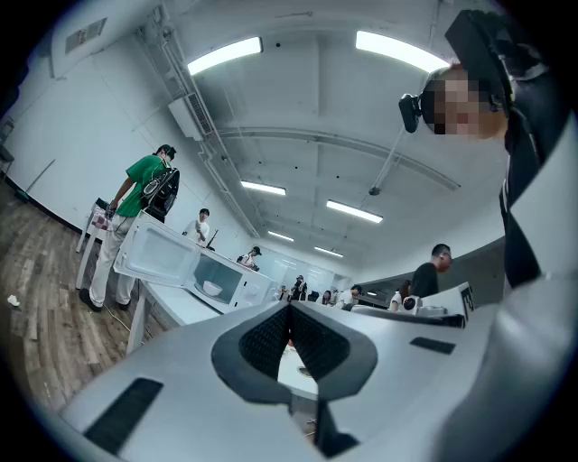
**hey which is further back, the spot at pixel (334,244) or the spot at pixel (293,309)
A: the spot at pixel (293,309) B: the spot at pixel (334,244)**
B

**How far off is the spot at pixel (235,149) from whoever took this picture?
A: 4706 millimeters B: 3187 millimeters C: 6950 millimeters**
B

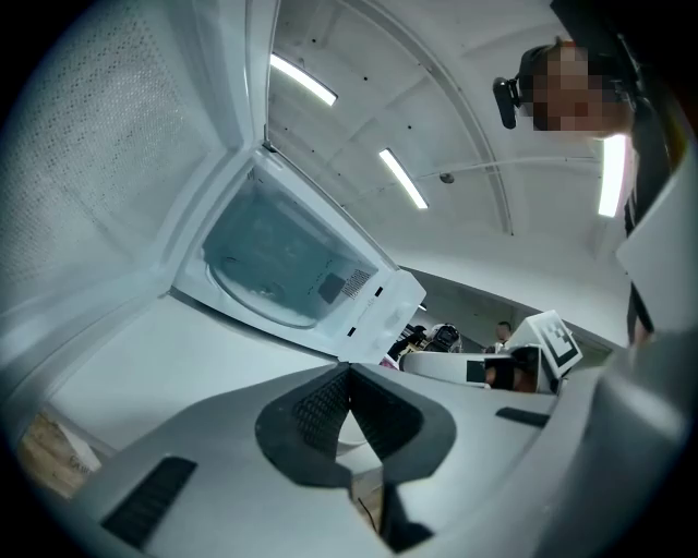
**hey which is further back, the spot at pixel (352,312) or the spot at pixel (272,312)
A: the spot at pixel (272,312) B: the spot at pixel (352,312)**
B

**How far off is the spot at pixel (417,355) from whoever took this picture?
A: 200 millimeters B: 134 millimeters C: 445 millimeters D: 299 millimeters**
B

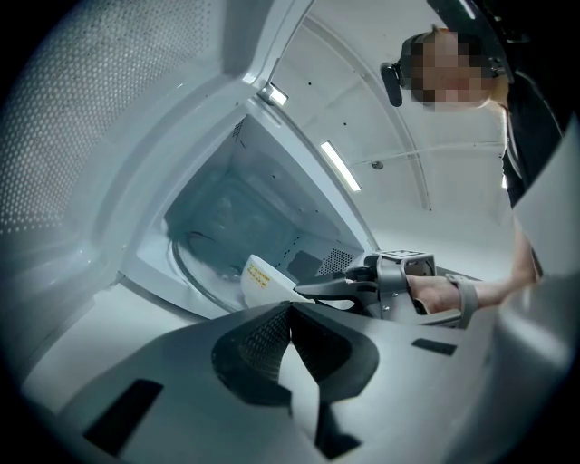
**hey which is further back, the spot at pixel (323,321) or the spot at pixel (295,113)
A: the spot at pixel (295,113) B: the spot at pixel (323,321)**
A

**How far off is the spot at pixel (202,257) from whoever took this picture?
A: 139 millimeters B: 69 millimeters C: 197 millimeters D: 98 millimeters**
C

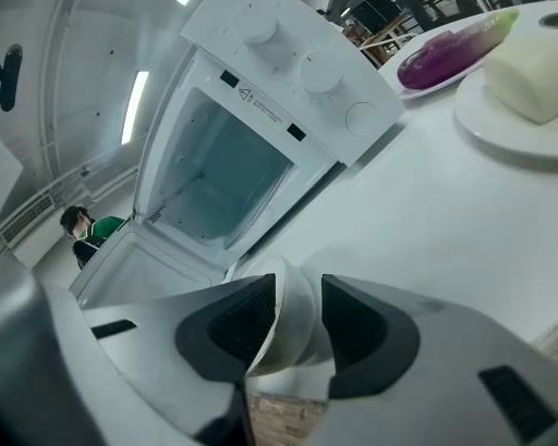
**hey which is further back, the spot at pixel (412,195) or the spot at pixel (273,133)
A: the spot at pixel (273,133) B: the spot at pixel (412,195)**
A

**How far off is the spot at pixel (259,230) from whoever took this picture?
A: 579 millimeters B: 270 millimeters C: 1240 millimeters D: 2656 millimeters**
B

